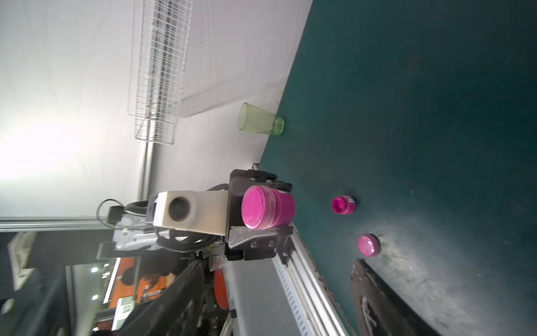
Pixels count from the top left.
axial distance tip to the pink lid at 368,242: 17.5 cm
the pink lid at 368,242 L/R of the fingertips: Right
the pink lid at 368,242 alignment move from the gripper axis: Right by 16.1 cm; down by 17.0 cm
